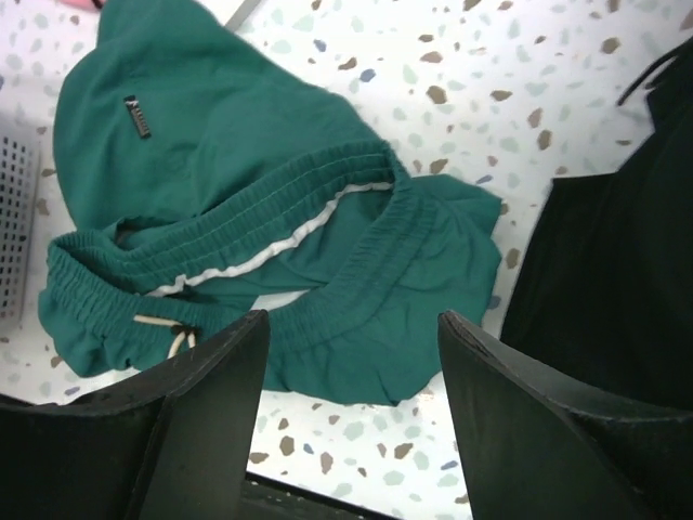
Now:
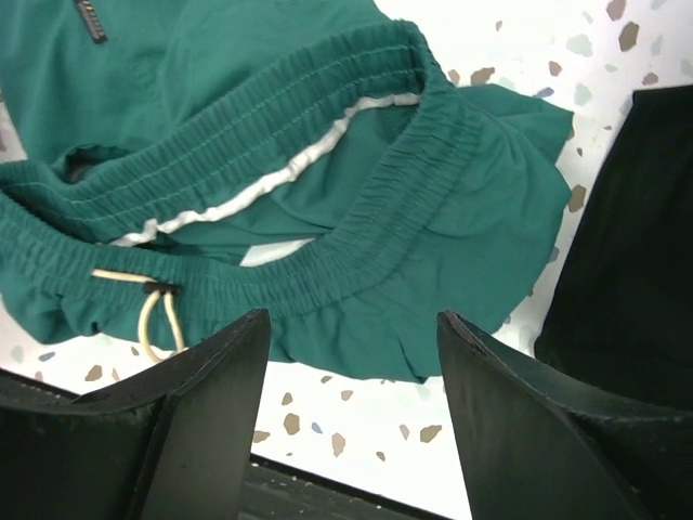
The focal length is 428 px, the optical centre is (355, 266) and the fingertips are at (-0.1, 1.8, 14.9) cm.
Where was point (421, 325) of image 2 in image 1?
[394, 358]
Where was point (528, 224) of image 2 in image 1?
[471, 281]
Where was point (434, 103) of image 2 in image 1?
[401, 197]
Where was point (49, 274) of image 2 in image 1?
[99, 319]
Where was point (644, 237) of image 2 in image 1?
[564, 288]
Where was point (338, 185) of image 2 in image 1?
[329, 249]
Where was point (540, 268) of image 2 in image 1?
[481, 313]
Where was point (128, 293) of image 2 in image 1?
[158, 334]
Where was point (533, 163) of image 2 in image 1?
[473, 236]
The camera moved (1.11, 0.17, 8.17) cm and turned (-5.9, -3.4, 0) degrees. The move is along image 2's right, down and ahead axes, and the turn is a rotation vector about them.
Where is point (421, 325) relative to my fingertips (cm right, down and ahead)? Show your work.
Match in image 1: (394, 358)
Lens distortion: small, but there's too little parallax to triangulate reliably
Depth by eye: about 28.2 cm
Right of the camera = (x - centre x) * depth / focal length = (421 - 355) * 28.2 / 428 = 4.3 cm
Down from the camera = (y - centre y) * depth / focal length = (325 - 266) * 28.2 / 428 = 3.9 cm
Offset = (right, down, depth) - fingertips = (4.3, 3.9, 28.2) - (-0.1, 1.8, 14.9) = (4.4, 2.1, 13.3) cm
Is that point where the fingertips would close? no
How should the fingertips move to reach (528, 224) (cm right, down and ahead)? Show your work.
Match in image 1: (471, 281)
Lens distortion: small
Corrected for the turn = (471, 281) rotated by (5.9, 3.4, 0) degrees = (499, 237)
Shift in x = 499 - 528 = -29 px
Pixels from centre = 499 - 355 = 144 px
Depth = (focal length * move right - pixels from centre * move ahead) / shift = (428 * 1.11 - 144 * 8.17) / (-29) = (475.08 - 1176.48) / (-29) = -701.4 / (-29) = 24.2 cm
Right of the camera = (x - centre x) * depth / focal length = (528 - 355) * 24.2 / 428 = 9.8 cm
Down from the camera = (y - centre y) * depth / focal length = (224 - 266) * 24.2 / 428 = -2.4 cm
Offset = (right, down, depth) - fingertips = (9.8, -2.4, 24.2) - (-0.1, 1.8, 14.9) = (9.9, -4.2, 9.3) cm
Is that point where the fingertips would close? no
